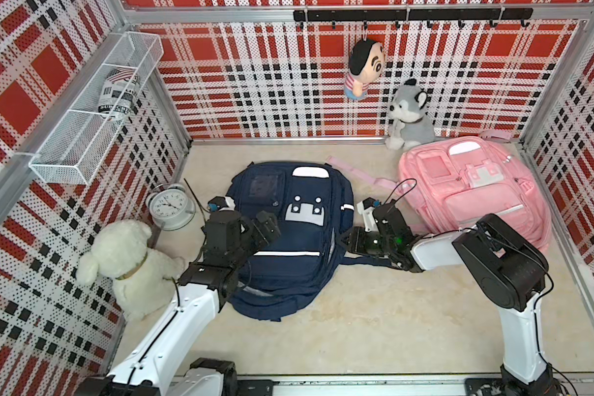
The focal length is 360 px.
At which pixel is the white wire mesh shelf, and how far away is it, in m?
(74, 151), 0.697 m
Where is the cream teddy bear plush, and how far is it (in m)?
(120, 254), 0.772 m
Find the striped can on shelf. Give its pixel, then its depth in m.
(119, 89), 0.766 m
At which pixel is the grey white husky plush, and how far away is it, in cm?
(409, 128), 112.8 cm
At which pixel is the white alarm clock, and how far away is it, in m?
(172, 207), 1.019 m
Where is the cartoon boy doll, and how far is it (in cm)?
(367, 57), 91.9 cm
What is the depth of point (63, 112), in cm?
69.7
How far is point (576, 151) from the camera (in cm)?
102.9
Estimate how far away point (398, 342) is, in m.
0.824
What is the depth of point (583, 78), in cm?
99.7
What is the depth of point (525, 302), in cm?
55.8
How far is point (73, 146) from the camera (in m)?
0.705
